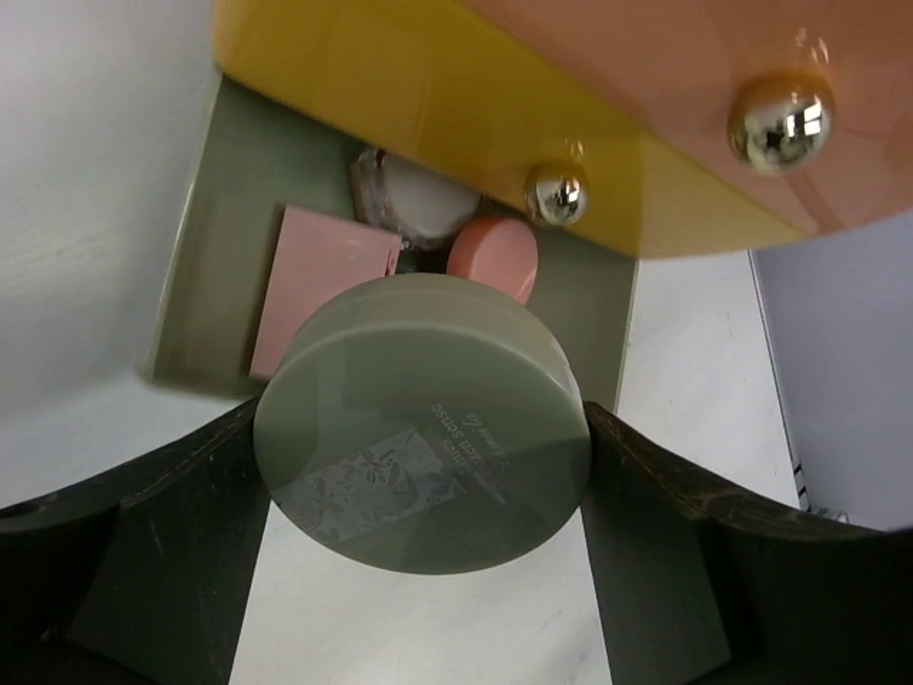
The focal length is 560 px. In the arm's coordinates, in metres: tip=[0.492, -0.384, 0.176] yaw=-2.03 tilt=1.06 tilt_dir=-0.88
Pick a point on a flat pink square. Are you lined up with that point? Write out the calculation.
Flat pink square: at (321, 283)
Where the gripper would land if lowered straight down: (425, 410)
Offset right in the image ≈ 0.013 m (as if seen from straight overhead; perspective puts the point's pixel left of the landing spot)
Offset up in the image ≈ 0.048 m
Image right, in the arm's axes = (cos(yaw), sin(yaw)) = (cos(-2.03), sin(-2.03)) = (-0.443, -0.896)
Image up, in the arm's axes = (-sin(yaw), cos(yaw)) = (0.896, -0.443)
Move = offset right × image right + offset up × image up = 0.013 × (-0.443, -0.896) + 0.048 × (0.896, -0.443) = (0.037, -0.033) m
Goal = tip + move = (0.492, -0.384) + (0.037, -0.033) = (0.529, -0.417) m
Distance to move = √(0.037² + (-0.033)²) = 0.050 m
Lined up (within 0.02 m)? 0.050 ≥ 0.02, so no
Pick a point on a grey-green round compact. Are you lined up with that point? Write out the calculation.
Grey-green round compact: at (421, 423)
Where the gripper would land if lowered straight down: (425, 410)
Offset right in the image ≈ -0.020 m
Offset up in the image ≈ 0.000 m
Image right, in the arm's axes = (cos(yaw), sin(yaw)) = (cos(-2.03), sin(-2.03)) = (-0.443, -0.896)
Image up, in the arm's axes = (-sin(yaw), cos(yaw)) = (0.896, -0.443)
Move = offset right × image right + offset up × image up = -0.020 × (-0.443, -0.896) + 0.000 × (0.896, -0.443) = (0.009, 0.018) m
Goal = tip + move = (0.492, -0.384) + (0.009, 0.018) = (0.501, -0.366) m
Distance to move = √(0.009² + 0.018²) = 0.02012 m
Lined up (within 0.02 m)? 0.02012 ≥ 0.02, so no
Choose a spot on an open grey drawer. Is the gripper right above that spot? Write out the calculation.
Open grey drawer: at (227, 243)
Where the gripper would land if lowered straight down: (425, 410)
Offset right in the image ≈ -0.025 m
Offset up in the image ≈ 0.061 m
Image right, in the arm's axes = (cos(yaw), sin(yaw)) = (cos(-2.03), sin(-2.03)) = (-0.443, -0.896)
Image up, in the arm's axes = (-sin(yaw), cos(yaw)) = (0.896, -0.443)
Move = offset right × image right + offset up × image up = -0.025 × (-0.443, -0.896) + 0.061 × (0.896, -0.443) = (0.066, -0.005) m
Goal = tip + move = (0.492, -0.384) + (0.066, -0.005) = (0.558, -0.389) m
Distance to move = √(0.066² + (-0.005)²) = 0.066 m
Lined up (within 0.02 m)? 0.066 ≥ 0.02, so no
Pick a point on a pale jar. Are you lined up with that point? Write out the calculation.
Pale jar: at (411, 200)
Where the gripper would land if lowered straight down: (425, 410)
Offset right in the image ≈ 0.056 m (as if seen from straight overhead; perspective puts the point's pixel left of the landing spot)
Offset up in the image ≈ 0.090 m
Image right, in the arm's axes = (cos(yaw), sin(yaw)) = (cos(-2.03), sin(-2.03)) = (-0.443, -0.896)
Image up, in the arm's axes = (-sin(yaw), cos(yaw)) = (0.896, -0.443)
Move = offset right × image right + offset up × image up = 0.056 × (-0.443, -0.896) + 0.090 × (0.896, -0.443) = (0.056, -0.090) m
Goal = tip + move = (0.492, -0.384) + (0.056, -0.090) = (0.548, -0.474) m
Distance to move = √(0.056² + (-0.090)²) = 0.106 m
Lined up (within 0.02 m)? 0.106 ≥ 0.02, so no
